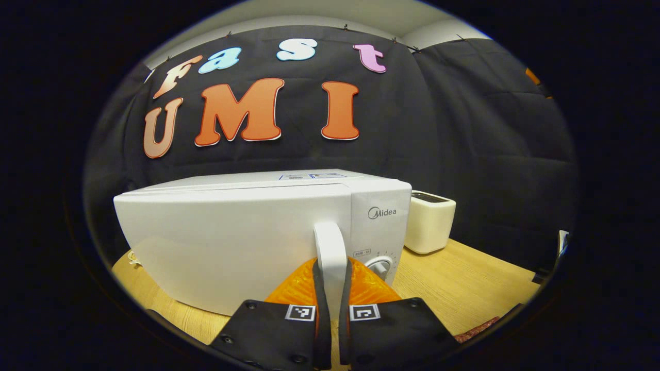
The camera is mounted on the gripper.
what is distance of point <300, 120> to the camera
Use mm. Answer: 573 millimetres.
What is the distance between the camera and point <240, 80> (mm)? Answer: 470 millimetres.
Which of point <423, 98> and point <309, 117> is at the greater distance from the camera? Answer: Point <423, 98>.
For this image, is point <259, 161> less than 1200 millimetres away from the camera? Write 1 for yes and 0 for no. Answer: 1
